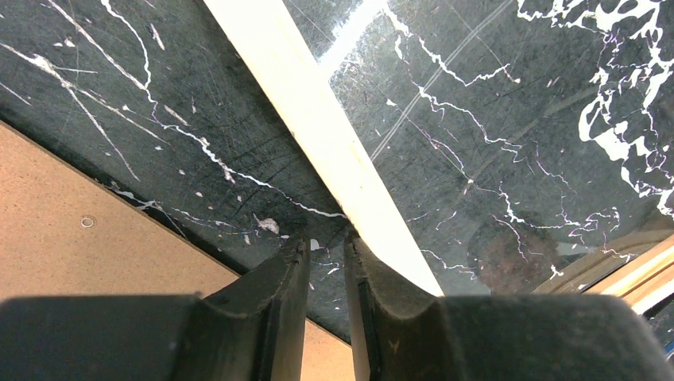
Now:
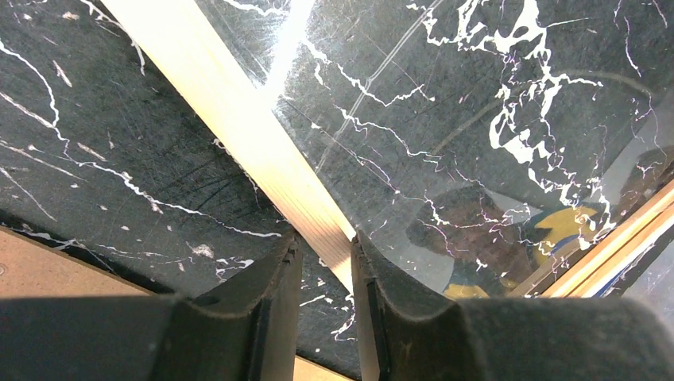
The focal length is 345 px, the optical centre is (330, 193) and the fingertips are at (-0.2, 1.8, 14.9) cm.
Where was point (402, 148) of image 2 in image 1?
[480, 134]
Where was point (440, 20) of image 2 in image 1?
out of view
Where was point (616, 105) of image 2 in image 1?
out of view
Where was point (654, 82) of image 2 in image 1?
out of view
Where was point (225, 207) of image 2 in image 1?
[294, 182]
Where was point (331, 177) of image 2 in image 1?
[403, 159]
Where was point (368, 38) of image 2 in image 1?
[453, 10]
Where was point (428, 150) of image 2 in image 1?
[507, 137]
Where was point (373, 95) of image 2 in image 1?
[453, 73]
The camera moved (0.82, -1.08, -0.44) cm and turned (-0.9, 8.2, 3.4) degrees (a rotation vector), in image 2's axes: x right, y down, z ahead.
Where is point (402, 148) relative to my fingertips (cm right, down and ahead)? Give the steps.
Same point in image 1: (480, 134)
Lens distortion: small
Without the rotation = (480, 134) rotated by (0.9, -8.2, -3.4) degrees = (421, 124)
Disparity in y = 124 − 148 = -24 px
Pixels from centre = 124 − 193 = -69 px
Depth = (focal length × move down − pixels from centre × move ahead) ÷ disparity = (345 × (-1.08) − (-69) × (-0.44)) ÷ (-24) = (-372.6 − 30.36) ÷ (-24) = -402.96 ÷ (-24) = 16.8 cm
Right of the camera = (x − centre x) × depth ÷ focal length = (402 − 330) × 16.8 ÷ 345 = 3.5 cm
Down from the camera = (y − centre y) × depth ÷ focal length = (148 − 193) × 16.8 ÷ 345 = -2.2 cm
From the fingertips = (right, down, depth) − fingertips = (3.5, -2.2, 16.8) − (-0.2, 1.8, 14.9) = (3.7, -4.0, 1.9) cm
Would the fingertips close on that exact spot? no
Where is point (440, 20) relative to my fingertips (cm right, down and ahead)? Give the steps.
Same point in image 1: out of view, so can't triangulate
Estimated depth ≈ 14.3 cm
Right of the camera = (x − centre x) × depth ÷ focal length = (440 − 330) × 14.3 ÷ 345 = 4.6 cm
Down from the camera = (y − centre y) × depth ÷ focal length = (20 − 193) × 14.3 ÷ 345 = -7.2 cm
From the fingertips = (right, down, depth) − fingertips = (4.6, -7.2, 14.3) − (-0.2, 1.8, 14.9) = (4.8, -9.0, -0.6) cm
Would the fingertips close on that exact spot? no
